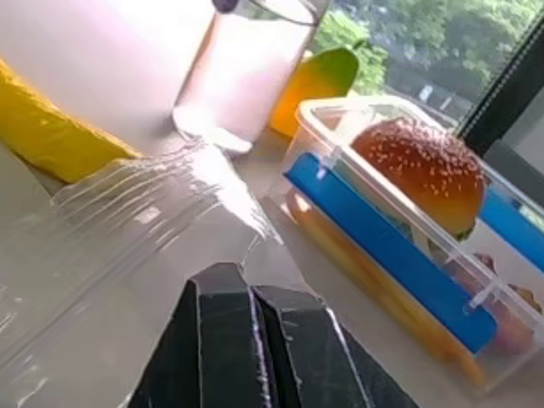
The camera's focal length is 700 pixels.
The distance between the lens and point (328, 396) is 7 centimetres.
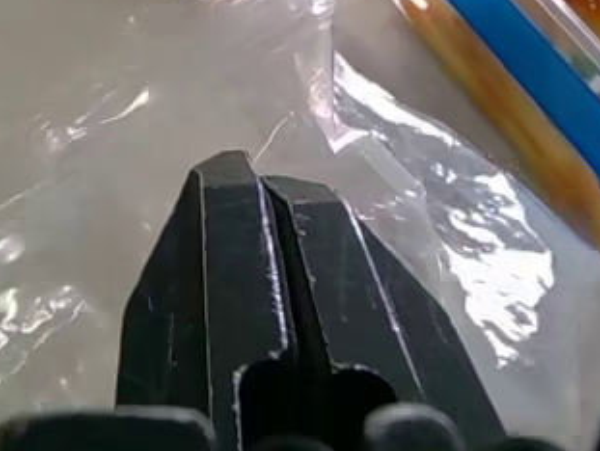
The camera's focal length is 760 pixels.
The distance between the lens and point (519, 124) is 36 centimetres.
